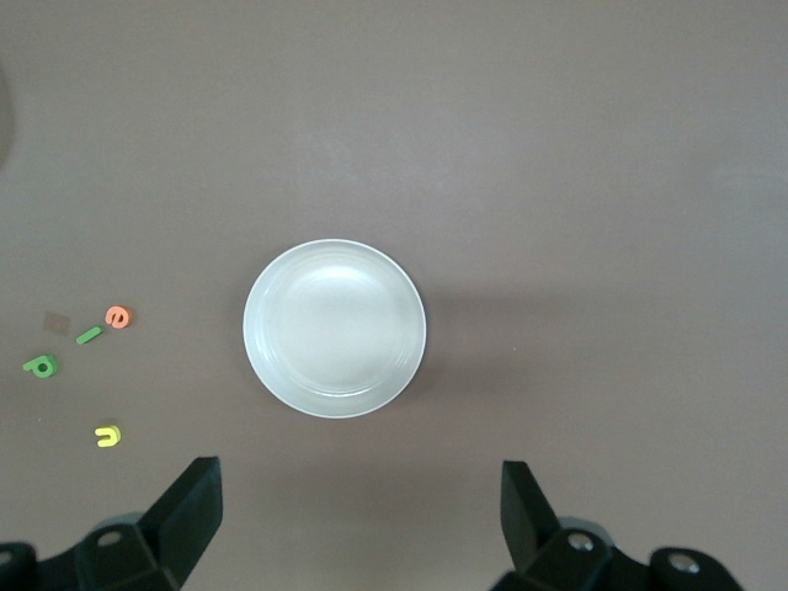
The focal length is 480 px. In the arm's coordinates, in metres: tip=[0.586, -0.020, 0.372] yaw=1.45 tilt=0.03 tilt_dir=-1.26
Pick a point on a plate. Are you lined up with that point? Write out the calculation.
Plate: at (335, 320)
Where the gripper would land: (392, 308)
Offset right in the picture ≈ -0.064 m
Offset up in the picture ≈ -0.013 m
Picture right, in the arm's axes = (cos(yaw), sin(yaw)) = (cos(1.45), sin(1.45)) = (0.121, 0.993)
Picture up, in the arm's axes = (-sin(yaw), cos(yaw)) = (-0.993, 0.121)
Move = offset right × picture right + offset up × picture up = -0.064 × (0.121, 0.993) + (-0.013) × (-0.993, 0.121) = (0.005, -0.065) m
Target = tip + move = (0.586, -0.020) + (0.005, -0.065) = (0.591, -0.085) m
Length of the move = √(0.005² + (-0.065)²) = 0.065 m
Lined up (within 0.02 m)? 0.065 ≥ 0.02, so no
